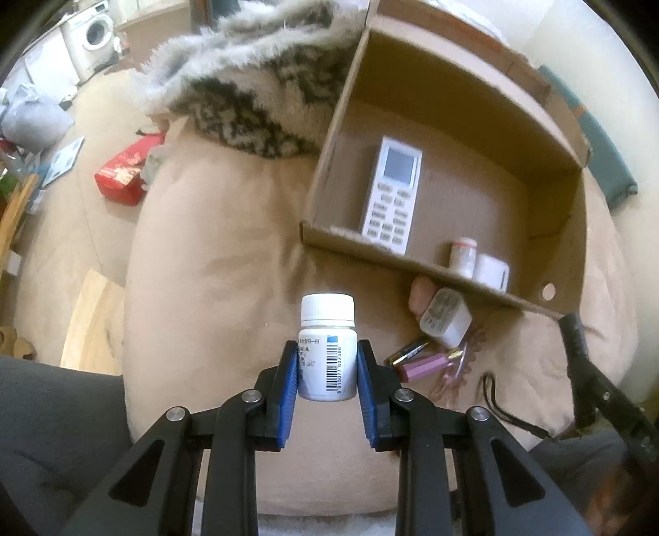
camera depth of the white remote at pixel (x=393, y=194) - 22 centimeters.
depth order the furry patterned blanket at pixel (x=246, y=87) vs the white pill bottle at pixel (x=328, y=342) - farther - The furry patterned blanket.
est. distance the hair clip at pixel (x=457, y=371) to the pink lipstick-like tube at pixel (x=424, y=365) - 5 centimeters.
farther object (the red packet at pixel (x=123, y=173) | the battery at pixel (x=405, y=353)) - The red packet.
